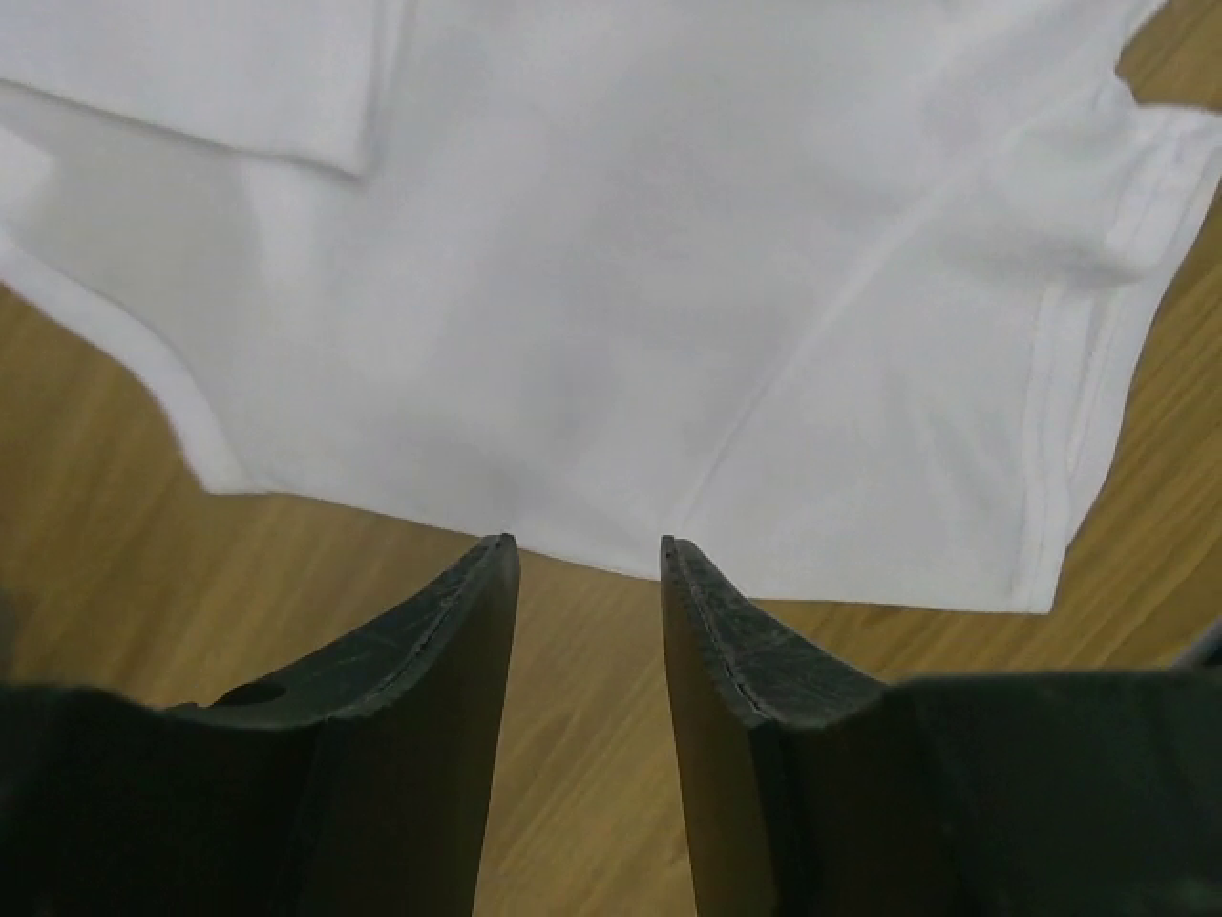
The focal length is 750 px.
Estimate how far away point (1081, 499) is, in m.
0.245
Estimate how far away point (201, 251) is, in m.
0.200
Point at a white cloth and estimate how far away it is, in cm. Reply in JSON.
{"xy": [787, 285], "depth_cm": 21.5}
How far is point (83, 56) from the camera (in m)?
0.183
